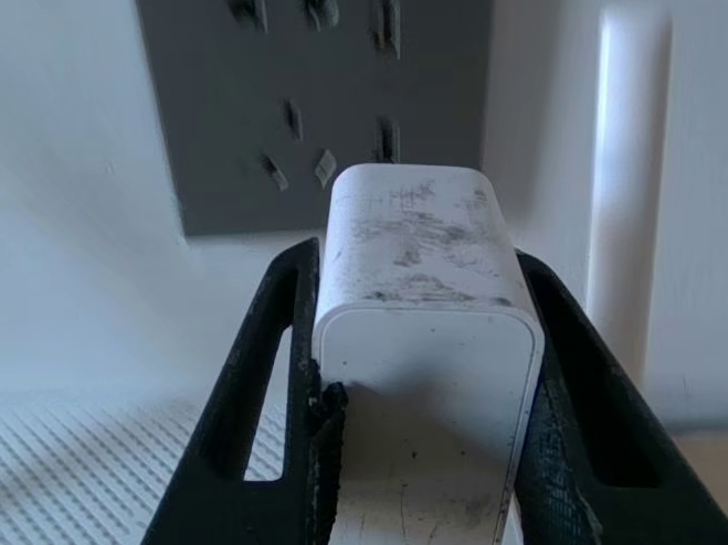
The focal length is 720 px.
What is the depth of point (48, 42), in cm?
18.3
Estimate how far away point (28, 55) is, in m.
0.185
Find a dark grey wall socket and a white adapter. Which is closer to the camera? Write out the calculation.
Dark grey wall socket: pixel (315, 6), depth ~ 17.4 cm
White adapter: pixel (428, 331), depth ~ 9.0 cm
Comparison: 9.0 < 17.4
Closer: white adapter
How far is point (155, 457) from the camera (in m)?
0.229
